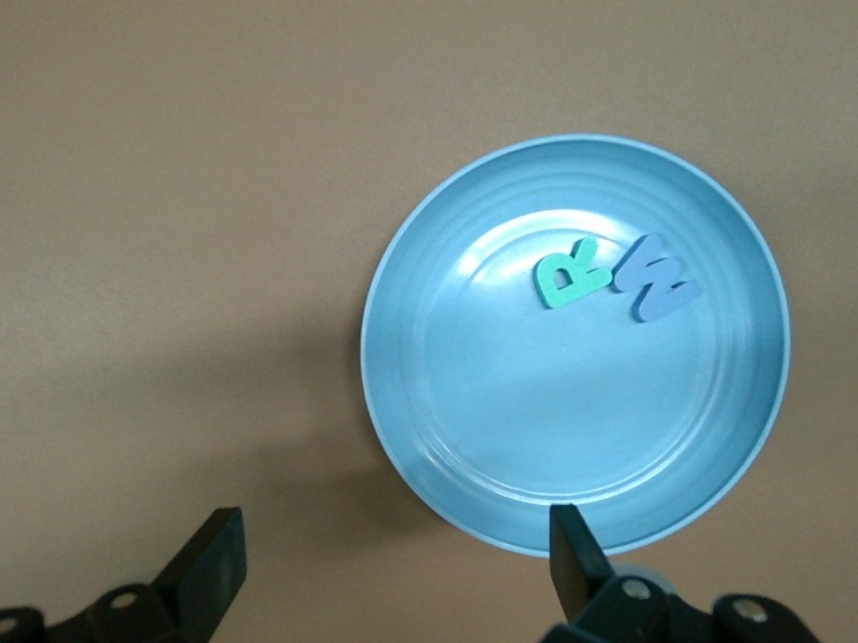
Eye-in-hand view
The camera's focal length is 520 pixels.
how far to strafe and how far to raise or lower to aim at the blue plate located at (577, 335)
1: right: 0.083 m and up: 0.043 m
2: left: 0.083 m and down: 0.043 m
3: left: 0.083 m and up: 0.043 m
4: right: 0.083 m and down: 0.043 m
1
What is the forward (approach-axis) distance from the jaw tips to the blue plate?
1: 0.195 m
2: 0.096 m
2
